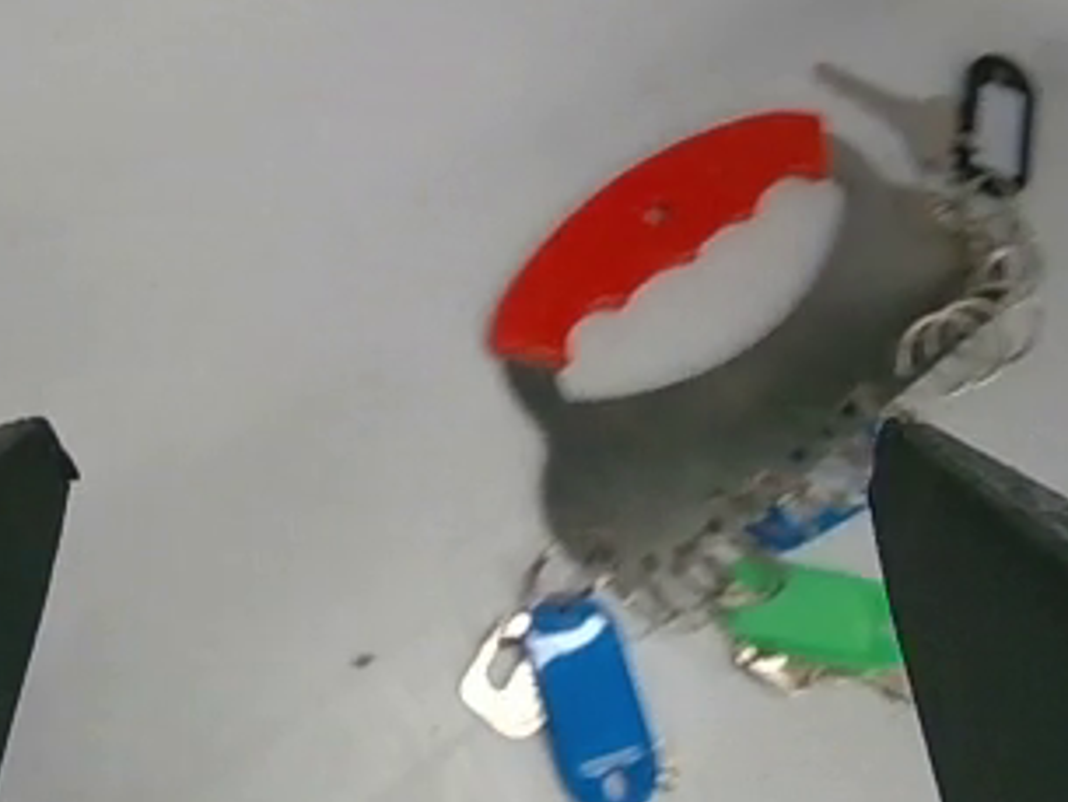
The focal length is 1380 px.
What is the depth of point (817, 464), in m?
0.34
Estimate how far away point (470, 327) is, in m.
0.34
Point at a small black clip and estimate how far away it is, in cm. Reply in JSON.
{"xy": [996, 75], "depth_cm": 39.8}
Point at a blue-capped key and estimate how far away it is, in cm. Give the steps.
Location: (576, 646)
Edges: (548, 719), (635, 692)
Span in pixels = sqrt((635 - 548)^2 + (719 - 692)^2) = 91 px
Real span: about 2.0 cm
Distance from the camera = focal length * real span / span in pixels = 1380 * 2.0 / 91 = 30.3 cm
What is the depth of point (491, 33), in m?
0.37
